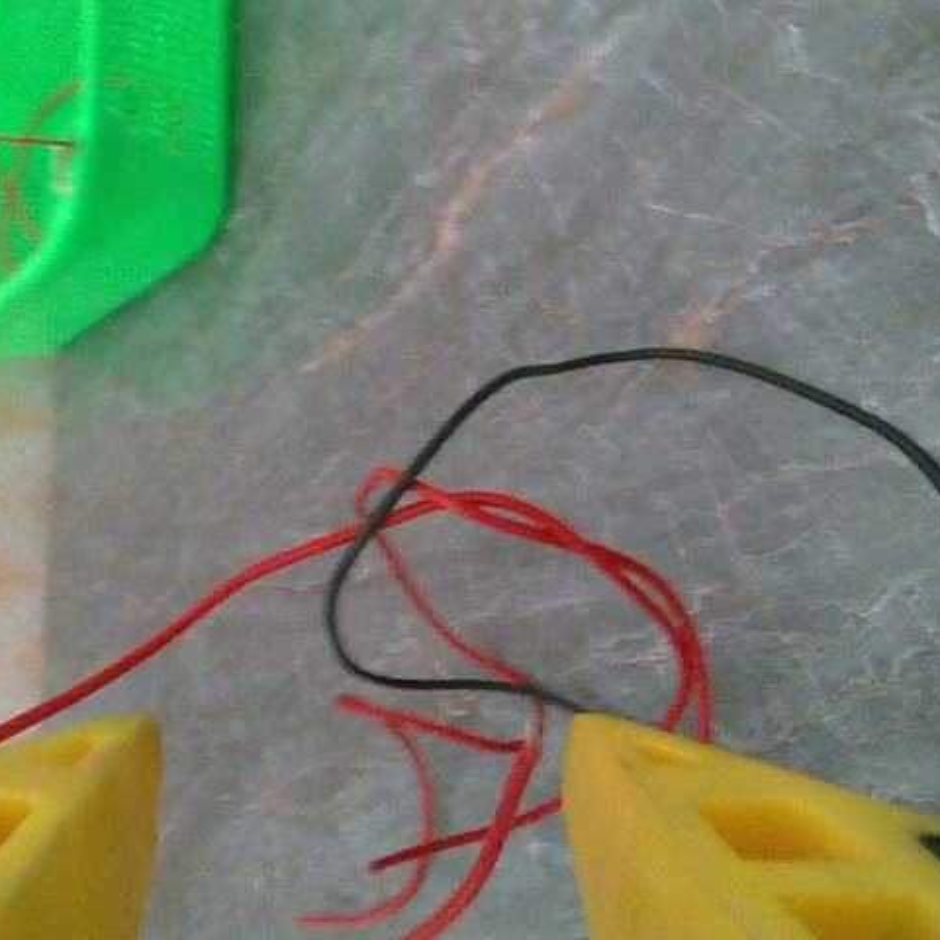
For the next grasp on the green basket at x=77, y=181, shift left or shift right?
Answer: Left.
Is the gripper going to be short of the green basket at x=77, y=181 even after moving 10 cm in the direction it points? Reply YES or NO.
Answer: YES.
